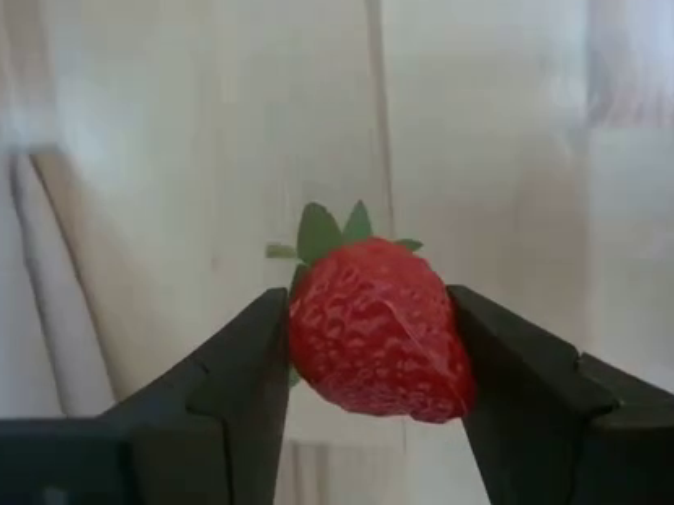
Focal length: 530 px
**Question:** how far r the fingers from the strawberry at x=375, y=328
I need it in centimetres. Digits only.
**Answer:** 2.4

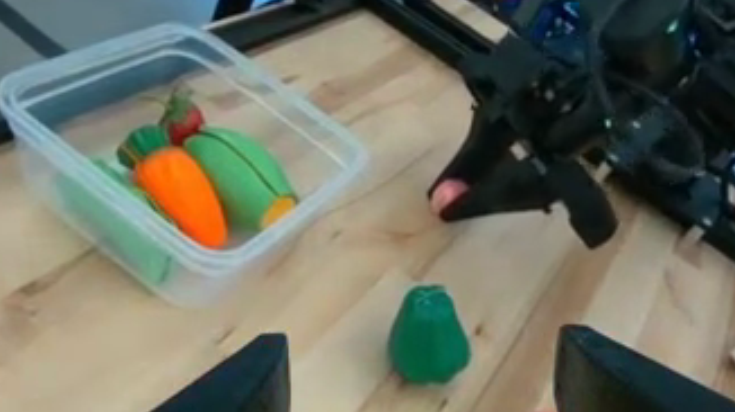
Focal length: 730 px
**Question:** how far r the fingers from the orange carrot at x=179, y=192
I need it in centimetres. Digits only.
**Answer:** 34.2

